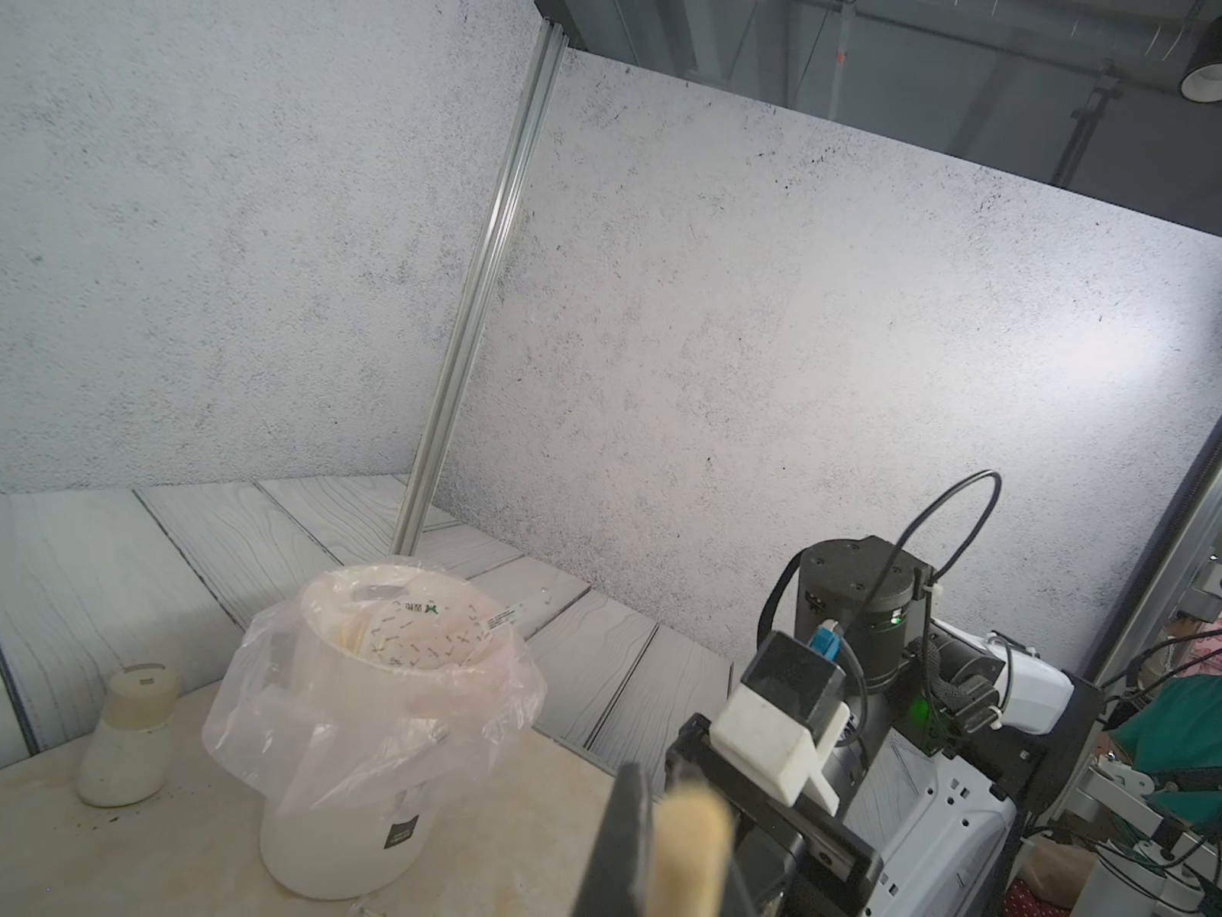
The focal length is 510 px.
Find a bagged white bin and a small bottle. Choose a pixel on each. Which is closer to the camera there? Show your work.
Bagged white bin: pixel (384, 682), depth ≈ 41.4 cm
Small bottle: pixel (124, 766), depth ≈ 46.4 cm
Depths: 41.4 < 46.4
Closer: bagged white bin
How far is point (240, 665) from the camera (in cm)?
39.2
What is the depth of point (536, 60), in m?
0.759
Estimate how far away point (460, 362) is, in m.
0.845
